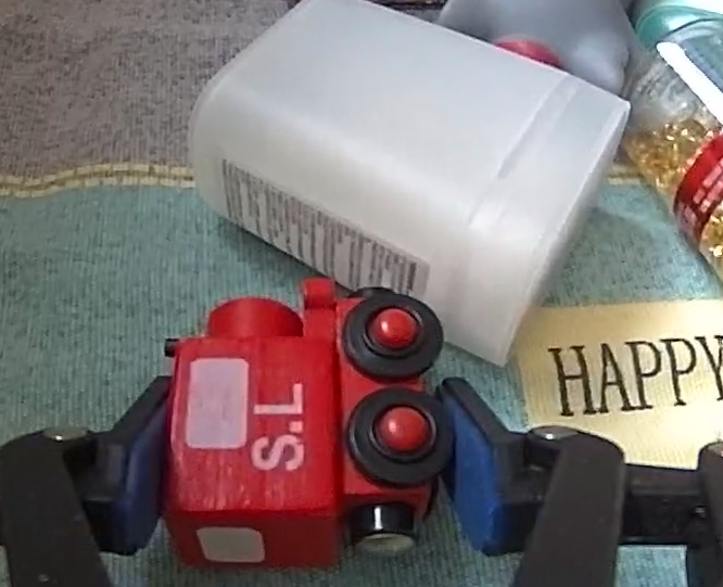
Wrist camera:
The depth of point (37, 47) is 9 inches.
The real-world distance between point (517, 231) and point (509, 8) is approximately 3 inches.
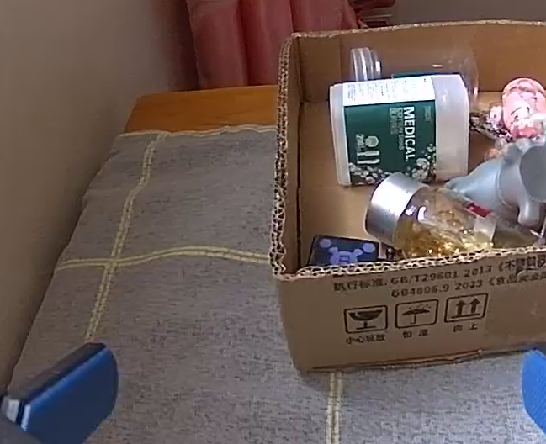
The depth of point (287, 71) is 16 inches.
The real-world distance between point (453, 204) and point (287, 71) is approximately 6 inches.
